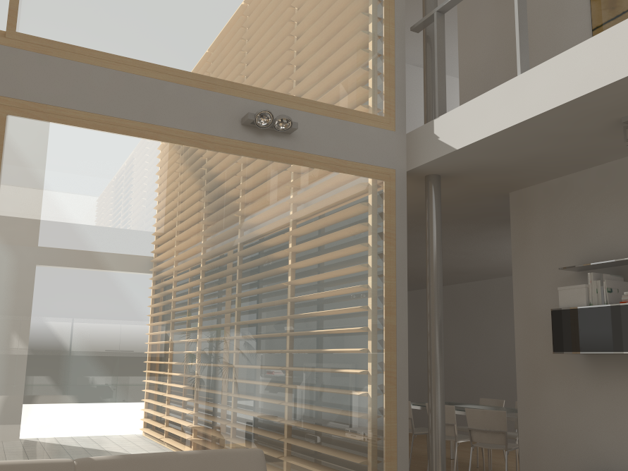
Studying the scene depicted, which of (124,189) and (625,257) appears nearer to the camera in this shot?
(124,189)

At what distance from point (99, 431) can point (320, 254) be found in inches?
69.9

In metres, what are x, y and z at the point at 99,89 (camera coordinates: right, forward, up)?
(-1.29, 3.78, 0.87)

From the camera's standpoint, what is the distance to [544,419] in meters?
4.70

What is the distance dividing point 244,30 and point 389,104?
122 cm

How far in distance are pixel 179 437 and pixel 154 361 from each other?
1.54 ft

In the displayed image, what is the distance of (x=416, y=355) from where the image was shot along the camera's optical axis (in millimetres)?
12341

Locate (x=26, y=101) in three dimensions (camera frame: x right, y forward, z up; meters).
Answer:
(-1.63, 3.58, 0.76)

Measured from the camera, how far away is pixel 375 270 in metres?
4.48

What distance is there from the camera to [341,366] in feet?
13.9

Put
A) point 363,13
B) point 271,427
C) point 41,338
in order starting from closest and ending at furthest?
point 41,338
point 271,427
point 363,13

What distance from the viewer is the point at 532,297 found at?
4.94m

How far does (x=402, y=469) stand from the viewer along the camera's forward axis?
4309mm

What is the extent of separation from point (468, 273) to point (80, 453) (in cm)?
777

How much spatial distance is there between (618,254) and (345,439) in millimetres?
2263

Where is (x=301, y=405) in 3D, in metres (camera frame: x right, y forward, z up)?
(-0.08, 4.04, -1.11)

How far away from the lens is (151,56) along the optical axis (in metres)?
3.97

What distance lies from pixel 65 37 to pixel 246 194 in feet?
4.67

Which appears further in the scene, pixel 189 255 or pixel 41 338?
pixel 189 255

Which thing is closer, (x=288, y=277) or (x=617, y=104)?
(x=617, y=104)

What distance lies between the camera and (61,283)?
3.50 m

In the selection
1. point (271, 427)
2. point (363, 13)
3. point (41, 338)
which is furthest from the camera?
point (363, 13)

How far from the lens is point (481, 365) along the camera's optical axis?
35.1 ft
